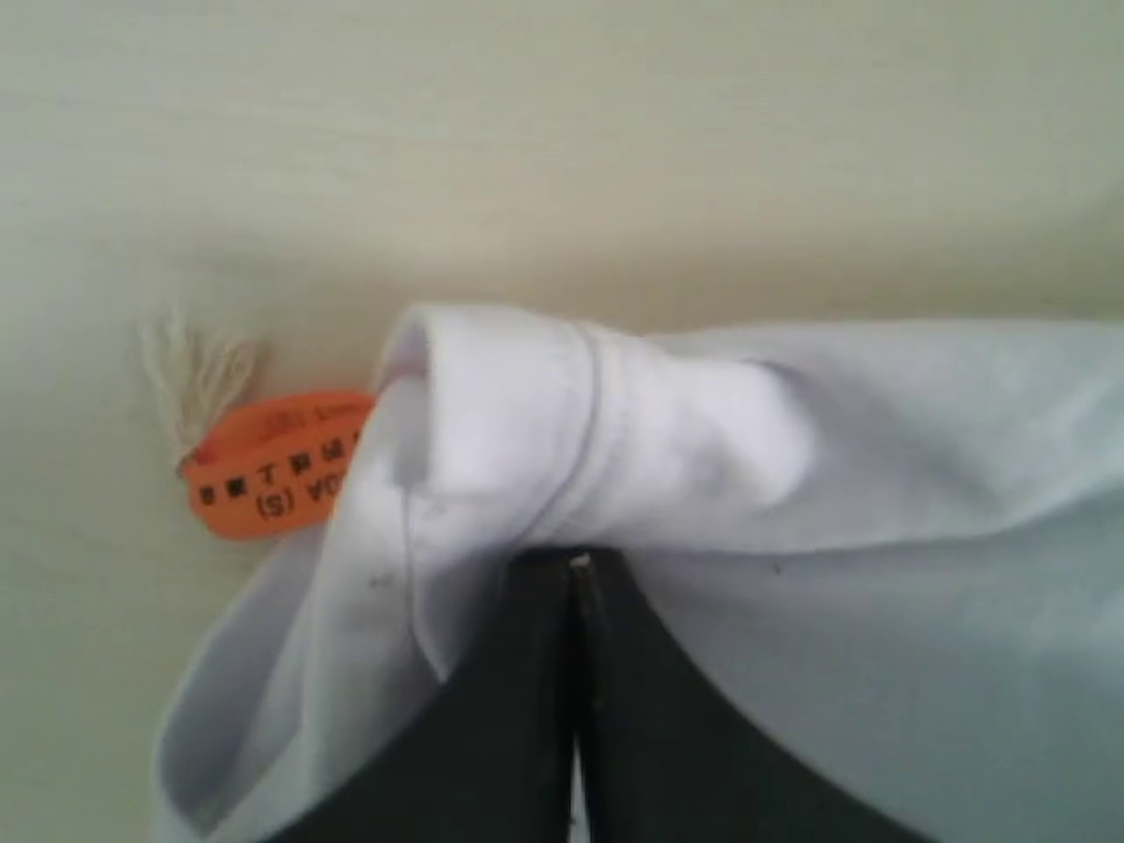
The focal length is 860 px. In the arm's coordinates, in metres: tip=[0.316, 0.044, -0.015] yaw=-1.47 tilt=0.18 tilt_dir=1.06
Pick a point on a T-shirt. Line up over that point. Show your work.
T-shirt: at (668, 439)
Where the gripper would land: (576, 590)
Error right in the image ≈ 0.013 m
Error up in the image ≈ 0.027 m
Image right, in the arm's axes = (cos(yaw), sin(yaw)) = (cos(-1.47), sin(-1.47)) = (0.101, -0.995)
Image up, in the arm's axes = (-sin(yaw), cos(yaw)) = (0.995, 0.101)
Move = error right × image right + error up × image up = 0.013 × (0.101, -0.995) + 0.027 × (0.995, 0.101) = (0.028, -0.010) m
Target = tip + move = (0.316, 0.044) + (0.028, -0.010) = (0.344, 0.034) m
Distance to move = √(0.028² + (-0.010)²) = 0.030 m
Lined up before moving (within 0.02 m)? 0.030 ≥ 0.02, so no
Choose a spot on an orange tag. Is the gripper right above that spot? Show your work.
Orange tag: at (281, 466)
Where the gripper would land: (576, 590)
Error right in the image ≈ -0.037 m
Error up in the image ≈ 0.022 m
Image right, in the arm's axes = (cos(yaw), sin(yaw)) = (cos(-1.47), sin(-1.47)) = (0.101, -0.995)
Image up, in the arm's axes = (-sin(yaw), cos(yaw)) = (0.995, 0.101)
Move = error right × image right + error up × image up = -0.037 × (0.101, -0.995) + 0.022 × (0.995, 0.101) = (0.018, 0.039) m
Target = tip + move = (0.316, 0.044) + (0.018, 0.039) = (0.334, 0.083) m
Distance to move = √(0.018² + 0.039²) = 0.043 m
Lined up (within 0.02 m)? 0.043 ≥ 0.02, so no
